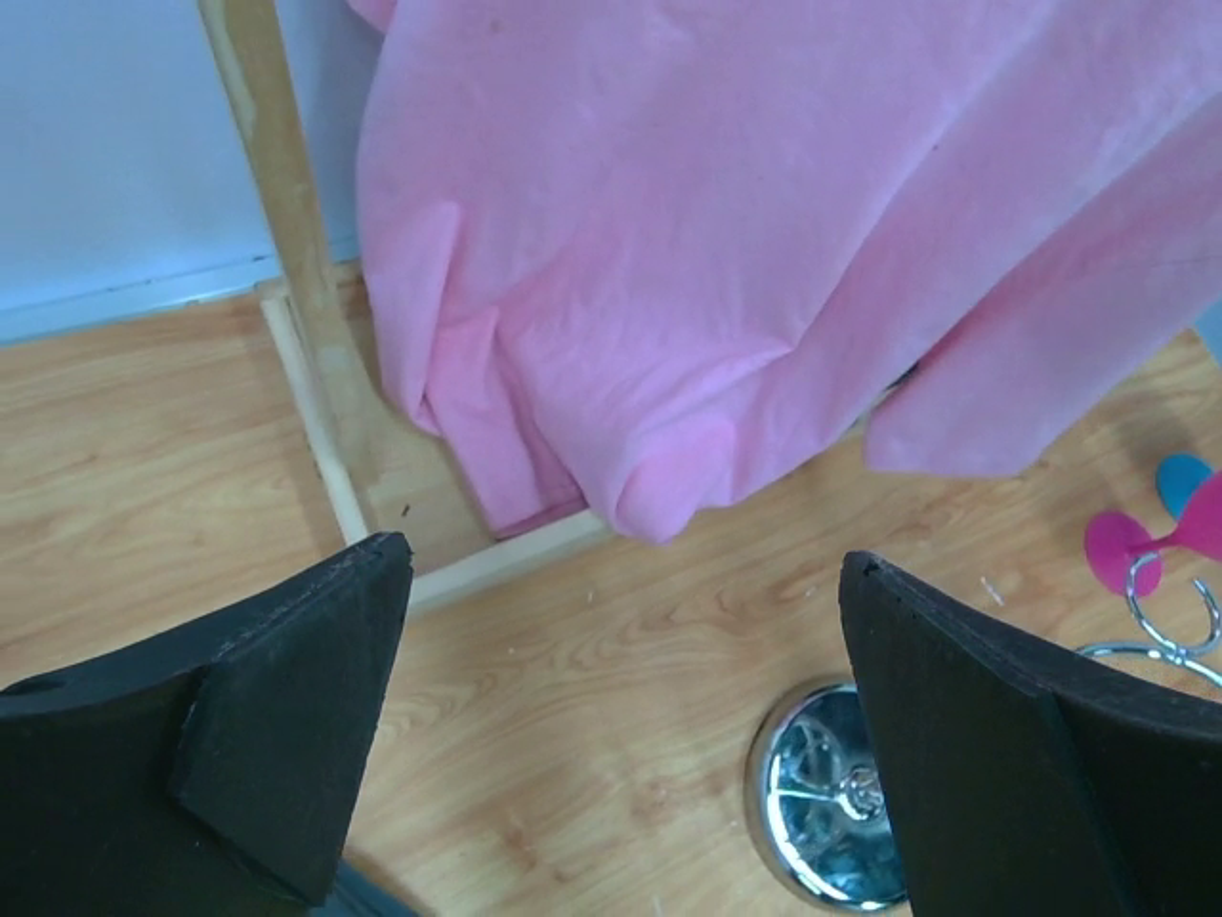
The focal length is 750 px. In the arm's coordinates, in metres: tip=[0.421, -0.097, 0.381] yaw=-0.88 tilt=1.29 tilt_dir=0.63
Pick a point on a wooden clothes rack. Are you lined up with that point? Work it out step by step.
Wooden clothes rack: at (354, 430)
Going straight down, the gripper lands at: (510, 713)
Error right in the image ~ -0.105 m
Error up in the image ~ 0.137 m
Image right, in the arm's axes = (cos(yaw), sin(yaw)) = (cos(-0.88), sin(-0.88)) = (0.637, -0.771)
Image up, in the arm's axes = (-sin(yaw), cos(yaw)) = (0.771, 0.637)
Move = error right * image right + error up * image up = -0.105 * (0.637, -0.771) + 0.137 * (0.771, 0.637) = (0.039, 0.168) m
New position = tip + move = (0.421, -0.097) + (0.039, 0.168) = (0.460, 0.071) m
Length of the move = sqrt(0.039**2 + 0.168**2) = 0.172 m
Lined up (within 0.02 m)? 0.172 >= 0.02, so no
